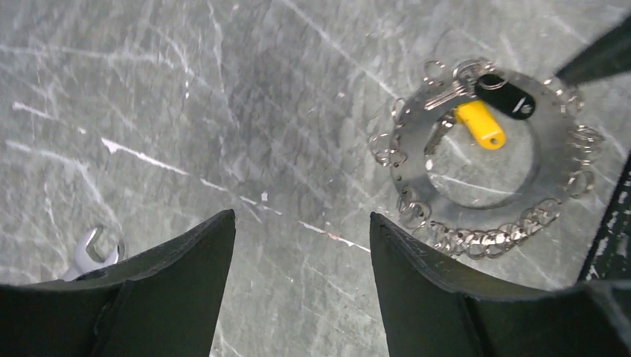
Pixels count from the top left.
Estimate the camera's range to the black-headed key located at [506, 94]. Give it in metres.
0.247 m
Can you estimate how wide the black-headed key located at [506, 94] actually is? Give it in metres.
0.022 m
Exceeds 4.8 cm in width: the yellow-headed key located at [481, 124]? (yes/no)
No
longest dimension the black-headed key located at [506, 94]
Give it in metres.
0.049 m
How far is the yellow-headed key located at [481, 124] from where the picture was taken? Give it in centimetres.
24.9 cm
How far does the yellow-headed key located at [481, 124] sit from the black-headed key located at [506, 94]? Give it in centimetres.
3.0 cm
